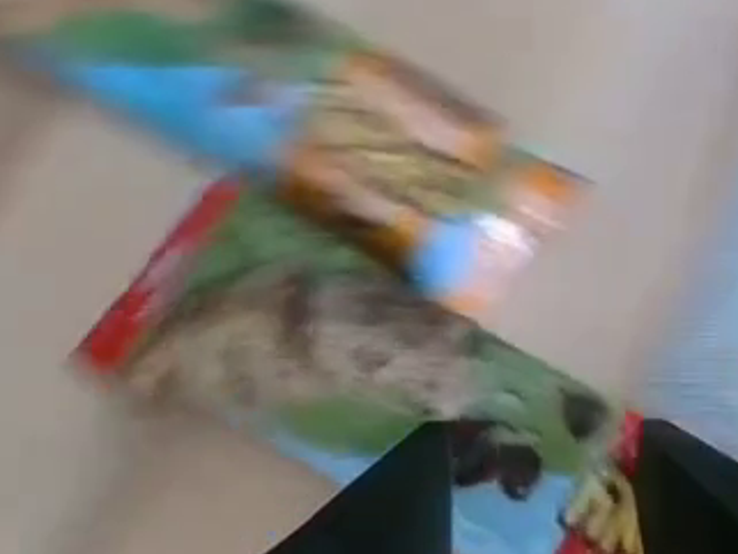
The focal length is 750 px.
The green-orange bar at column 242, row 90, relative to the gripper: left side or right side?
Left.

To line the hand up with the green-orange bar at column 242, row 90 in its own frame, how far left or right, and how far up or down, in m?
Left by 0.055 meters, up by 0.047 meters.

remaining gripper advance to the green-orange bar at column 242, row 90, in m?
0.052 meters.

